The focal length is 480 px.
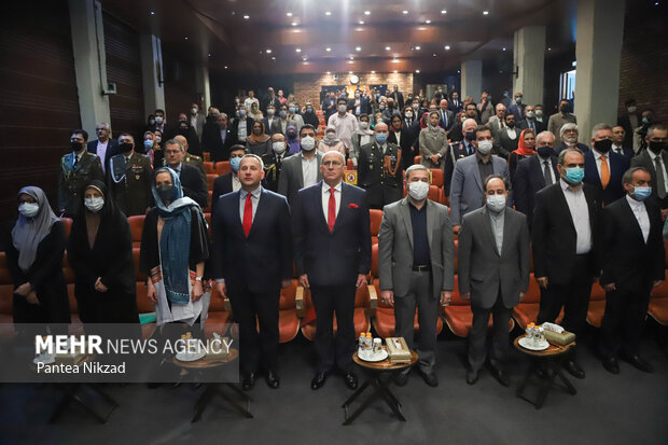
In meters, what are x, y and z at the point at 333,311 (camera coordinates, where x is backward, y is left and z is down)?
(-3.53, 0.00, 0.66)

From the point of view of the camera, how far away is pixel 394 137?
291 inches

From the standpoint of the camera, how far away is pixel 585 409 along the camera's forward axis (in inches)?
121

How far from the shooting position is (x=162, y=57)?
43.6 ft

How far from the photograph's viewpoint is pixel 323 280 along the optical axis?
10.8ft

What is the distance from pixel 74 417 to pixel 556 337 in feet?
10.5

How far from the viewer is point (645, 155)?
468cm

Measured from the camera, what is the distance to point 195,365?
2.86 meters

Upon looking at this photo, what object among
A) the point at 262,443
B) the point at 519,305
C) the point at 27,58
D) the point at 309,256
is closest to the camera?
the point at 262,443

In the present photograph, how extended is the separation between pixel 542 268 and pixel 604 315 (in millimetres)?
699

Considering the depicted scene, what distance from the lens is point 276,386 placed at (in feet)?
11.2

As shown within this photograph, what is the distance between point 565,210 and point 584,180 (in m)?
1.09

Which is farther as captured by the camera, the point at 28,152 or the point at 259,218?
the point at 28,152

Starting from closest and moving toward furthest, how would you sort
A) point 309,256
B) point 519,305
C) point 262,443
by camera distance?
point 262,443 < point 309,256 < point 519,305

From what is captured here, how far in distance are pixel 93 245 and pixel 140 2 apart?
7.55 m

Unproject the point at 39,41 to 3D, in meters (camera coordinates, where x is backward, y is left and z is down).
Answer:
(-7.46, 4.62, -2.84)

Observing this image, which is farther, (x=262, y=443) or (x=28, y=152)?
(x=28, y=152)

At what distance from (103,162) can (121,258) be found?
9.15 ft

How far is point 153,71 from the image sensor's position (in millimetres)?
11828

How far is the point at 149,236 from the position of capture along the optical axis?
3.23 metres

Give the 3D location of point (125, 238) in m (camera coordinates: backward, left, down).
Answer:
(-3.46, 1.51, 0.12)

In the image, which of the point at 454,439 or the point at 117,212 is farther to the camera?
the point at 117,212

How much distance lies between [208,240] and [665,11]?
37.5ft
